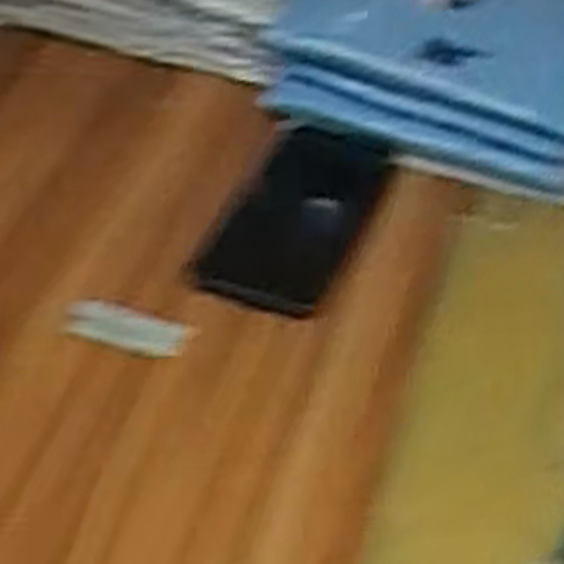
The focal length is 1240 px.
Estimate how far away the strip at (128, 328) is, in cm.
69.5
